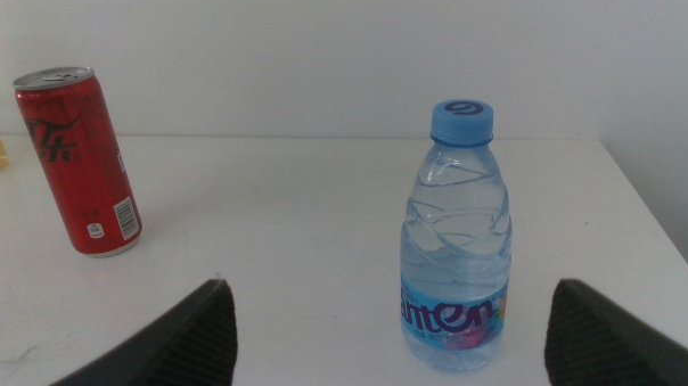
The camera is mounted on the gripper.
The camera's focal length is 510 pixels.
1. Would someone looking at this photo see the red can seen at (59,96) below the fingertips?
No.
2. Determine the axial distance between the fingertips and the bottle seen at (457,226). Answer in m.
Approx. 0.139m.
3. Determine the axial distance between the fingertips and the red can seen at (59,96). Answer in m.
Approx. 0.266m.
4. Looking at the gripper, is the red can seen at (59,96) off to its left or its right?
Going by the photo, left.
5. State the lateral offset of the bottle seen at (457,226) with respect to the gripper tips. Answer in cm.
4.0cm to the right, roughly.
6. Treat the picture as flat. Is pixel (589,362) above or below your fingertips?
In the picture, pixel (589,362) is below the fingertips.
